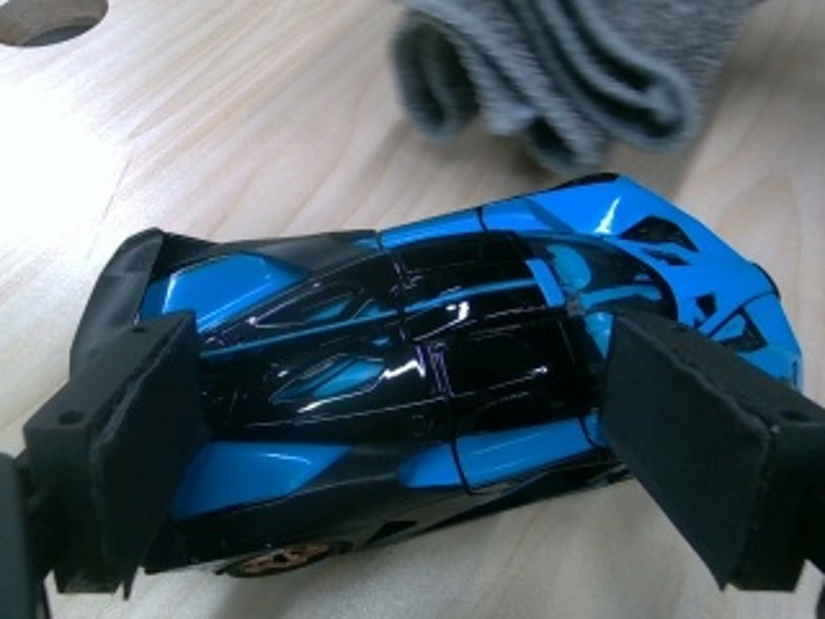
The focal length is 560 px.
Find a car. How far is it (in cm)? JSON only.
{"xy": [406, 341], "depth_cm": 9.2}
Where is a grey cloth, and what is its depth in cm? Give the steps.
Pixel: (581, 73)
Edges: (400, 87), (705, 87)
Size in the image = 705 − 400 = 305 px
True size ≈ 8.3 cm
Depth = focal length × true size ÷ size in the image = 560 × 8.3 ÷ 305 = 15.2 cm
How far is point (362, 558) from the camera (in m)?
0.113
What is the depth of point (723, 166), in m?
0.175
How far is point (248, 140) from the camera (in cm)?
18.6
